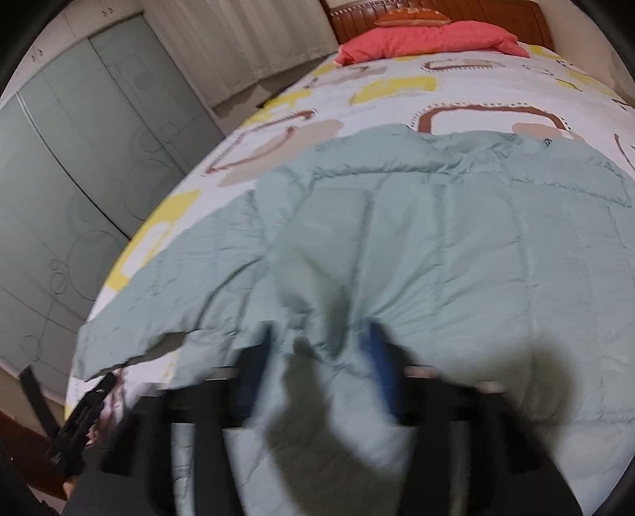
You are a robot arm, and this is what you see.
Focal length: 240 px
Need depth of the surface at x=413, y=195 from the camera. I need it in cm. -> 16.4 centimeters.
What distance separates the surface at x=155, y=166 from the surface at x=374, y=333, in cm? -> 213.0 centimeters.
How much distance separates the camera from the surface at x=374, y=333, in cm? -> 10.2 centimeters.
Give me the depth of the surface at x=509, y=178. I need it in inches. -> 5.6 inches.
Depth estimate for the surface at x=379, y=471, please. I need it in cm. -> 8.1 centimeters.
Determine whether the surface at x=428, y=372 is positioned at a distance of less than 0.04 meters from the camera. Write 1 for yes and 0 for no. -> 0
